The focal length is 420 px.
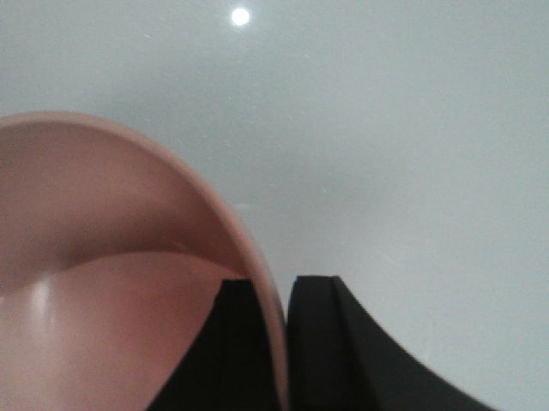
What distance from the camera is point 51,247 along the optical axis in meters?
0.16

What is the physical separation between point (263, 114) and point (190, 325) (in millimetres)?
154

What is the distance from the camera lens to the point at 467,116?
0.26 m

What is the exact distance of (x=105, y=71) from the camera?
28.6cm

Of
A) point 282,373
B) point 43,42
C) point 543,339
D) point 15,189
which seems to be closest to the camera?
point 282,373

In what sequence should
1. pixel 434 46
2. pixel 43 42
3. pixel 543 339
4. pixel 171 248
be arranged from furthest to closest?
pixel 43 42, pixel 434 46, pixel 543 339, pixel 171 248

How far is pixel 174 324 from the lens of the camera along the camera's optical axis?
0.520ft

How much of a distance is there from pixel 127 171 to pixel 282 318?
7.7cm

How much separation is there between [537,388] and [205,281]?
20.5cm

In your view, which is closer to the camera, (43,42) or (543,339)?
(543,339)

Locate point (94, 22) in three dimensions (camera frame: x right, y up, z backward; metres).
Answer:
(-0.122, 0.119, -0.292)

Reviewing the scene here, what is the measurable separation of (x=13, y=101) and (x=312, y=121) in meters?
0.20

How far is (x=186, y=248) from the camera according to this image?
0.16 meters

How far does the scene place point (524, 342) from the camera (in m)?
0.24

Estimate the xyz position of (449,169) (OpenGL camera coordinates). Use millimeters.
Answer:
(107, 16, -257)

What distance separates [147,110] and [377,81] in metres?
0.15

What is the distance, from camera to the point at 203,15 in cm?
28.5

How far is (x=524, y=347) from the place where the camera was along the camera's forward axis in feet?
0.79

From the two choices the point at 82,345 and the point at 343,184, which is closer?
the point at 82,345

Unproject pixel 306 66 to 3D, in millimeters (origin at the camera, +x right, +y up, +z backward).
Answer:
(22, 83, -273)

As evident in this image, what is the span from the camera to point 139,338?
0.518ft

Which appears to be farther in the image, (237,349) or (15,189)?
(15,189)

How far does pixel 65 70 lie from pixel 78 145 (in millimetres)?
187
